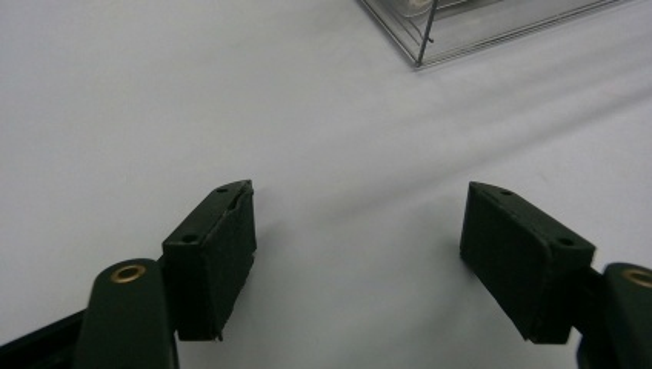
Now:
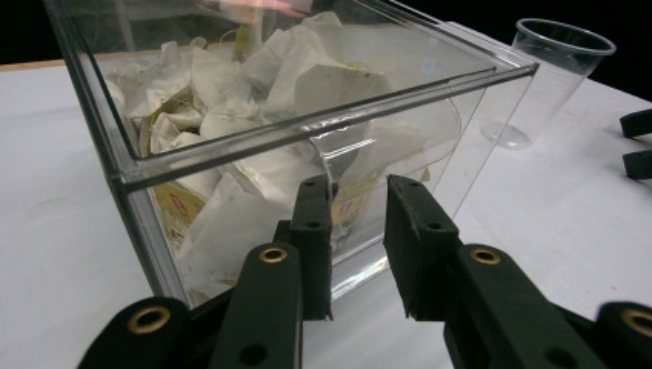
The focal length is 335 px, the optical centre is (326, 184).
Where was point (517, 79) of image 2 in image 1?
out of view
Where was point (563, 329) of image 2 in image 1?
on the gripper
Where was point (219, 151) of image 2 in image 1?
moved
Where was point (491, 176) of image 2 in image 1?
out of view
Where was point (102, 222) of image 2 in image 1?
out of view
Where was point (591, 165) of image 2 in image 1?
out of view
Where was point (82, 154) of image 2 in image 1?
out of view
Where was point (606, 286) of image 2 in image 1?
out of view
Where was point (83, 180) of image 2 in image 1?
out of view
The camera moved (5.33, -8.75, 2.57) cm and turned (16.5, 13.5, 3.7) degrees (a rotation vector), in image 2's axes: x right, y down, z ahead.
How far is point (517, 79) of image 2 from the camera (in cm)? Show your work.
Same point in image 1: out of view, so can't triangulate
Depth: about 13.1 cm
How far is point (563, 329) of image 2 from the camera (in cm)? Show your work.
Same point in image 1: it moves with the camera, so can't triangulate
Depth: about 5.0 cm
